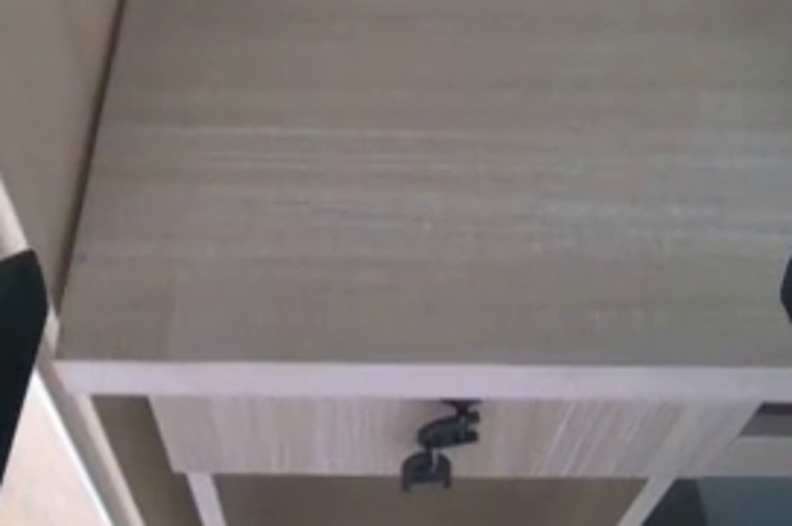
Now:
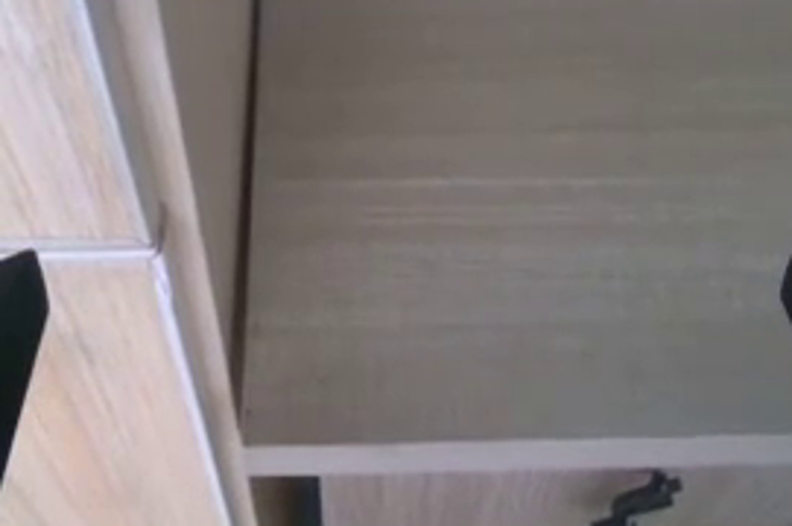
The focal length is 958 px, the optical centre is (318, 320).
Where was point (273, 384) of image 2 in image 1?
[93, 306]
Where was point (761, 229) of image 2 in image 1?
[572, 181]
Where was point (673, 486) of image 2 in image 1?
[472, 418]
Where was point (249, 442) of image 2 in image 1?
[64, 356]
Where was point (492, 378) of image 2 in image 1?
[297, 306]
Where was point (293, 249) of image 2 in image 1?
[128, 187]
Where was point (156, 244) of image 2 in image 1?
out of view
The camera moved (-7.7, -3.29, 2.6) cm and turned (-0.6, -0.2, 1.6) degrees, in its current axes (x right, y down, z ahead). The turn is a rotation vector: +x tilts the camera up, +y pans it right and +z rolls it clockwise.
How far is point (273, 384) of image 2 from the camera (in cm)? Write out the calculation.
Same point in image 1: (93, 306)
Lens distortion: small
Corrected for the turn = (93, 306) rotated by (0.6, 0.2, -1.6) degrees = (96, 302)
Shift in x = 96 - 273 = -177 px
Pixels from centre = 96 - 318 = -222 px
Depth = (focal length * move right - pixels from centre * move ahead) / shift = (958 * (-7.7) - (-222) * 2.6) / (-177) = (-7376.6 - (-577.2)) / (-177) = -6799.4 / (-177) = 38.4 cm
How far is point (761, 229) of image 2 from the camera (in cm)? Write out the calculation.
Same point in image 1: (572, 181)
Lens distortion: small
Corrected for the turn = (572, 181) rotated by (0.6, 0.2, -1.6) degrees = (572, 164)
Shift in x = 572 - 761 = -189 px
Pixels from centre = 572 - 318 = 254 px
Depth = (focal length * move right - pixels from centre * move ahead) / shift = (958 * (-7.7) - 254 * 2.6) / (-189) = (-7376.6 - 660.4) / (-189) = -8037 / (-189) = 42.5 cm
